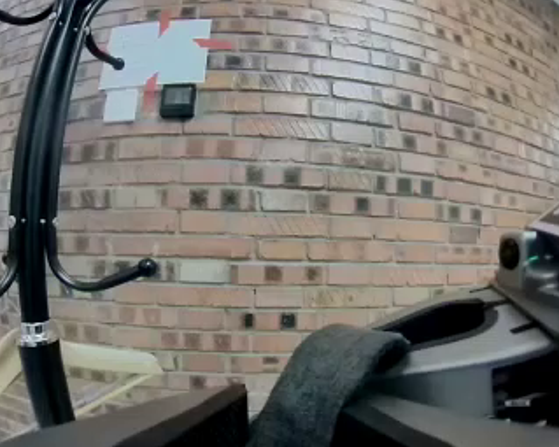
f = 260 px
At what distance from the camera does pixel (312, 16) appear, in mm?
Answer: 660 mm
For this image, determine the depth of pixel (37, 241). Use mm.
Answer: 217 mm
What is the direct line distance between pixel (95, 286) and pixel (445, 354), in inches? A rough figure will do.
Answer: 12 in
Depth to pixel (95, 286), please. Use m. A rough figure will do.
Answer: 0.24 m
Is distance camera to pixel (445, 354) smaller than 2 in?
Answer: No
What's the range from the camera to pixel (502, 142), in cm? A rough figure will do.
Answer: 71 cm
